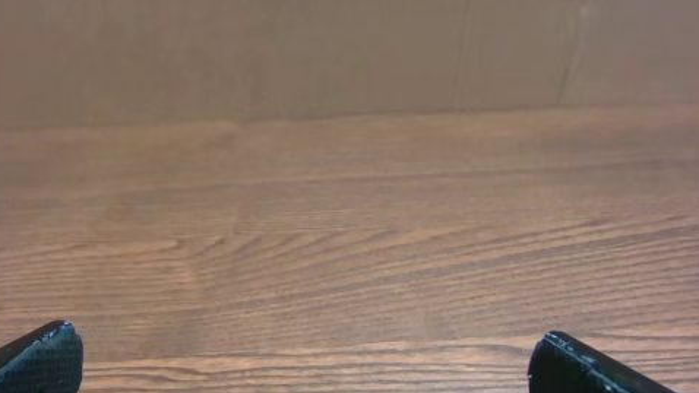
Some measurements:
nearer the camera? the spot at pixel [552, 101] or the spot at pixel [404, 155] spot at pixel [404, 155]
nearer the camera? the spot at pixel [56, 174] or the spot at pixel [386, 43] spot at pixel [56, 174]
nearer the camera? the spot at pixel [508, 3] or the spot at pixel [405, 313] spot at pixel [405, 313]
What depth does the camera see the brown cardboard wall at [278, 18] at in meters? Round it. 0.53
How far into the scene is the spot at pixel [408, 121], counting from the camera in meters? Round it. 0.60
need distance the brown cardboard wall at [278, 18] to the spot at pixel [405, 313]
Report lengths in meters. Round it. 0.37
